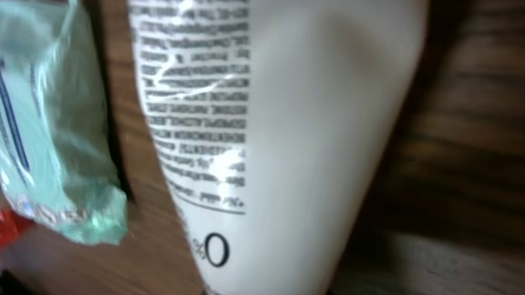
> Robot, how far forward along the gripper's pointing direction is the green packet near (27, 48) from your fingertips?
approx. 2.2in
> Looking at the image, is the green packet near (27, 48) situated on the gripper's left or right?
left
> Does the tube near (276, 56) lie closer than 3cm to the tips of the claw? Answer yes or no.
no
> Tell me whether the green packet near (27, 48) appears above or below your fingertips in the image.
above
